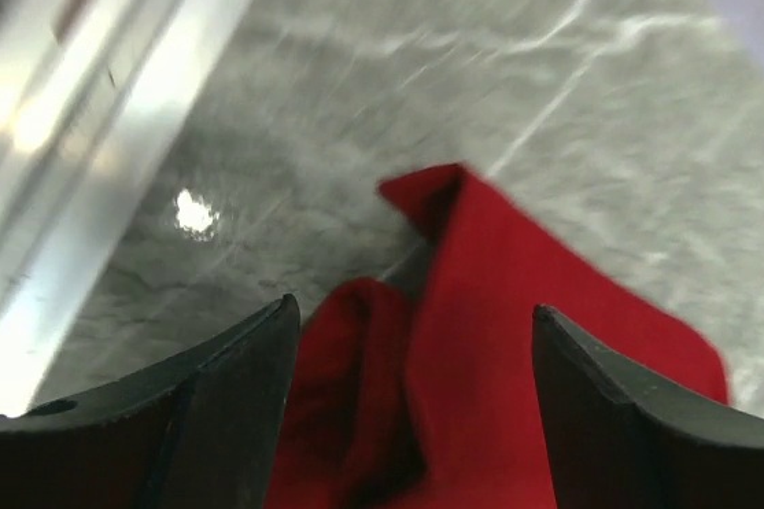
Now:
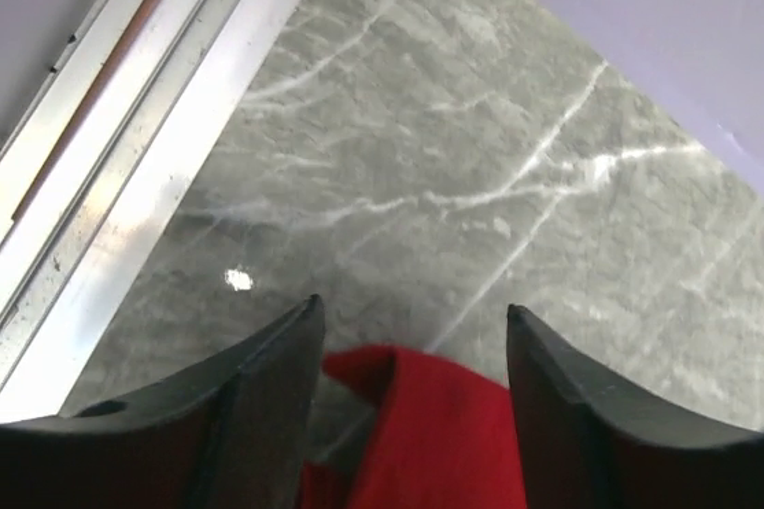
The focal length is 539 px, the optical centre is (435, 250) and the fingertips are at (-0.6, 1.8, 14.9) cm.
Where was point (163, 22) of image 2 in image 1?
out of view
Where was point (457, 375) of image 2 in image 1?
[509, 212]
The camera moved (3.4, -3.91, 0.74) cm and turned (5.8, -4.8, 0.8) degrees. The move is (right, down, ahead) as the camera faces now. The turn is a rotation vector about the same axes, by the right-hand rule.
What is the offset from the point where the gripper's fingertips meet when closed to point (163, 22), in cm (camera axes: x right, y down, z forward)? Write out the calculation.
Match in image 1: out of view, so can't triangulate
Depth by eye ≈ 17.4 cm
Right of the camera ≈ -8.9 cm
Down from the camera ≈ -7.5 cm
Offset = (right, down, depth) − fingertips = (-8.9, -7.5, 17.4) − (-0.6, 1.8, 14.9) = (-8.3, -9.3, 2.5) cm
If I closed now, would that point be between the fingertips? no
